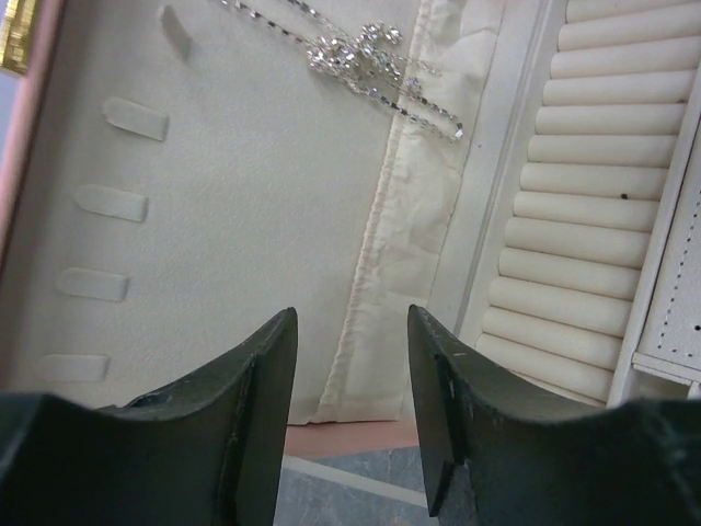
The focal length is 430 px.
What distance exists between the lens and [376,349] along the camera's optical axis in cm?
18.5

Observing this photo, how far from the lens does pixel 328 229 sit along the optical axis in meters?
0.168

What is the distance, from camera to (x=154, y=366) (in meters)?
0.136

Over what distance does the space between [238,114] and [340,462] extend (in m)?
0.135

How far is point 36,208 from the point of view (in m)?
0.112

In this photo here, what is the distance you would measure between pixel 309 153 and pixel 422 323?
76 millimetres

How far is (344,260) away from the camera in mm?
175

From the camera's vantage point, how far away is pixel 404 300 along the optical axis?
192 millimetres

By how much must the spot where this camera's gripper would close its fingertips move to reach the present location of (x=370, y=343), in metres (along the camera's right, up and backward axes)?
(0.007, -0.015, -0.035)

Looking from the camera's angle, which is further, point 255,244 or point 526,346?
point 526,346

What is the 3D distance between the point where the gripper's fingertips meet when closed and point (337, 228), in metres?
0.040

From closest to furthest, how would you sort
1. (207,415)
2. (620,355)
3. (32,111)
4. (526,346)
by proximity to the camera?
(207,415) → (32,111) → (620,355) → (526,346)

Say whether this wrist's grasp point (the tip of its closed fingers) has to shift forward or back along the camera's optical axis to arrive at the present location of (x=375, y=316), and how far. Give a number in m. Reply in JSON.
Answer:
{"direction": "forward", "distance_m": 0.035}

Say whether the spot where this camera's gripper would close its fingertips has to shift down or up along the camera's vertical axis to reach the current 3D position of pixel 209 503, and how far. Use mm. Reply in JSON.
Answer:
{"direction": "down", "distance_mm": 19}

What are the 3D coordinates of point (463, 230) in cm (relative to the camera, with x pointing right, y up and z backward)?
(4.9, 1.6, -19.9)

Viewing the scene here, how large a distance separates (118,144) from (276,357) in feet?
0.248

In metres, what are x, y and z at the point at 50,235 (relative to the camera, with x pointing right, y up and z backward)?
(-0.083, 0.008, -0.115)

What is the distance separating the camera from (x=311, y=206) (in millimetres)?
162

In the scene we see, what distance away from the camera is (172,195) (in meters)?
0.132

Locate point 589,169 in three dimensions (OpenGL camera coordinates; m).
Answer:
(0.098, 0.040, -0.180)

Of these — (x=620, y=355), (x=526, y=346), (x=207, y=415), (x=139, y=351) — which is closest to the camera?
(x=207, y=415)

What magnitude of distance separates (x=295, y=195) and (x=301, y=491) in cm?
28.6

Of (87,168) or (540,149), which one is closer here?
(87,168)

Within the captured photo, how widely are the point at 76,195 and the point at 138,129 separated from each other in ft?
0.083

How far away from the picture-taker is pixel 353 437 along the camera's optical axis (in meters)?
0.179

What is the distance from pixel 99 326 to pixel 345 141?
0.346 ft
